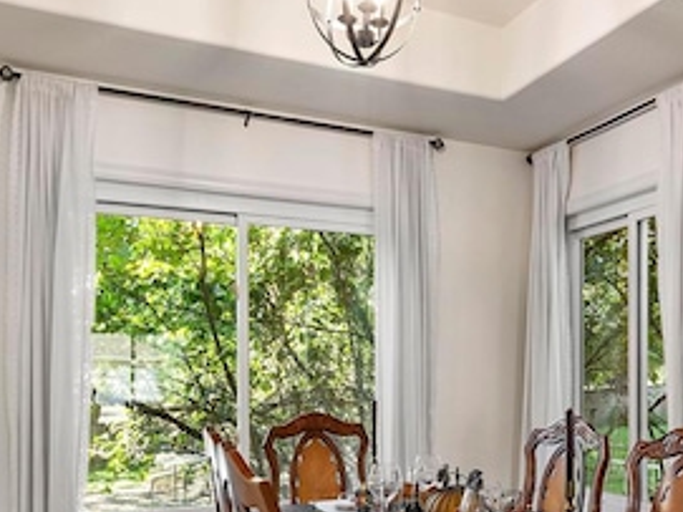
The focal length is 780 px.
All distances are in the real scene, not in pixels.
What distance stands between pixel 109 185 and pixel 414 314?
151cm

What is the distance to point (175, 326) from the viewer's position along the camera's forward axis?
3.76m

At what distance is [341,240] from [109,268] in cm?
113

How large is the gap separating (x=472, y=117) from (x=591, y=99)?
579 mm

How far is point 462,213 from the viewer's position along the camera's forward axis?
4.28 metres

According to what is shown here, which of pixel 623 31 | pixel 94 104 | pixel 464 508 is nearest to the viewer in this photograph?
pixel 464 508

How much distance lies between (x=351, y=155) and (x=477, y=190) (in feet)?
2.43

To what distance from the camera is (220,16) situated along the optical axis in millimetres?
3337

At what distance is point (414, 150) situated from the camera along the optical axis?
4.12 metres

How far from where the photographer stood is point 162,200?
3.79m

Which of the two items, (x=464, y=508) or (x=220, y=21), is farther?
(x=220, y=21)

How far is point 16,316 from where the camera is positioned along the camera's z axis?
3.28 meters

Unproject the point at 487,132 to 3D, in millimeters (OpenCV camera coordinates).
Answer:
(773, -619, 4184)

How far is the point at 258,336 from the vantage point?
3882 millimetres

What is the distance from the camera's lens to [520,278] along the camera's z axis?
4.35m

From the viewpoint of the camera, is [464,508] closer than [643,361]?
Yes

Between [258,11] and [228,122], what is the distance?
2.07 feet

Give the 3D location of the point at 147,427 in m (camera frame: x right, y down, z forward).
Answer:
(-0.88, 0.80, 3.63)

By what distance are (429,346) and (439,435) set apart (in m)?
0.49

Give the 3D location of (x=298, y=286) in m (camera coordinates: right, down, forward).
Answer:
(-0.20, 0.17, 3.99)

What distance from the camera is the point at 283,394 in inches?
153

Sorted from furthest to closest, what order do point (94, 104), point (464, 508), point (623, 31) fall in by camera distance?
point (94, 104) > point (623, 31) > point (464, 508)

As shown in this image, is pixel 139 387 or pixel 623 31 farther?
pixel 139 387
